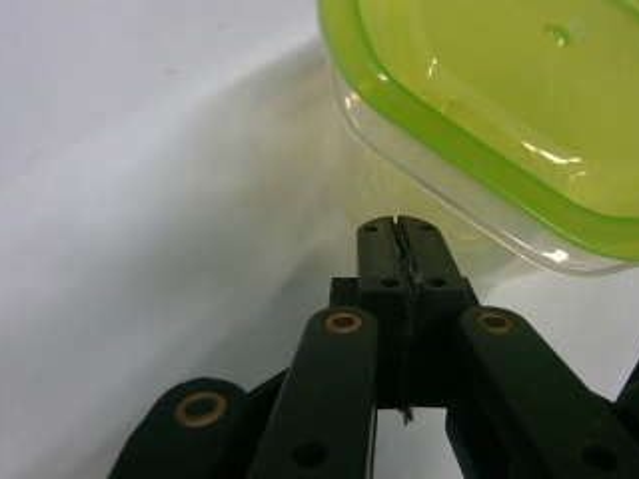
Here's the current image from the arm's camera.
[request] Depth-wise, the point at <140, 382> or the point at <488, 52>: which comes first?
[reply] point at <140, 382>
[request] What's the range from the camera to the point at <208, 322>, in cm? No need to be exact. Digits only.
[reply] 12
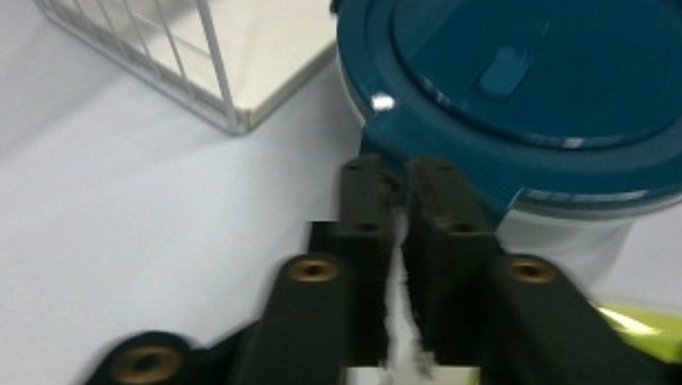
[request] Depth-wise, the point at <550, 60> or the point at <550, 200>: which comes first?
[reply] point at <550, 200>
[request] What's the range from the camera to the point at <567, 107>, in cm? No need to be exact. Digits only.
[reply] 15
